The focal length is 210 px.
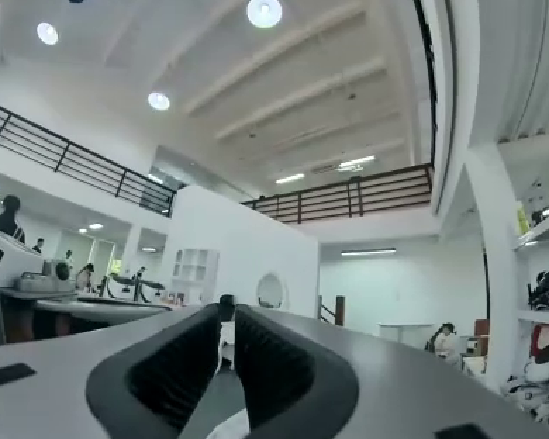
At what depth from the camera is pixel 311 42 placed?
13.130ft

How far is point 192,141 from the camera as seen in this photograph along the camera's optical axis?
620.0cm

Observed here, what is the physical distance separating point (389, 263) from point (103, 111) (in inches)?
317.49

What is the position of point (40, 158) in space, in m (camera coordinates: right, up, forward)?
(-4.902, 1.258, 2.723)

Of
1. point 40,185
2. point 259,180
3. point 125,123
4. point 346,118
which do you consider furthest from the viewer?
point 259,180

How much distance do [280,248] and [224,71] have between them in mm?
4619

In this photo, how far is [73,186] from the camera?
3.202 meters

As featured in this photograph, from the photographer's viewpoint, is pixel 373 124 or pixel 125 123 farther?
pixel 373 124

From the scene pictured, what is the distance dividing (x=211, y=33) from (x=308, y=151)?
4.873 meters

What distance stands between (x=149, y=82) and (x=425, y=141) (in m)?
7.994

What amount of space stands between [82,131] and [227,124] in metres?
4.330

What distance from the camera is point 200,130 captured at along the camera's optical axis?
645.6cm

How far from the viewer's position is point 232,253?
373.8 cm

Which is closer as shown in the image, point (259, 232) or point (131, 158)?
point (259, 232)

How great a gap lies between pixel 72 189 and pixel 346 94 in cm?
706.7

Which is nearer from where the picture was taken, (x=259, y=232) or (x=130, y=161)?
(x=259, y=232)

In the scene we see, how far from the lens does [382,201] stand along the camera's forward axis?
4.267 m

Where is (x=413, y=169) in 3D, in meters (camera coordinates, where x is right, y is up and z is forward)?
(2.889, 0.972, 4.095)

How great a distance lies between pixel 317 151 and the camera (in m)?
7.397

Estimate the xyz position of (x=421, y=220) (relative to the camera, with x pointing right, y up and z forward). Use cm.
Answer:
(271.8, -4.3, 368.6)

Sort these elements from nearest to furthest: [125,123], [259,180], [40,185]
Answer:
1. [40,185]
2. [125,123]
3. [259,180]

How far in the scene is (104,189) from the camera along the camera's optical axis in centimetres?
399.6

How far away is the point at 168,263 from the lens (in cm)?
459.8
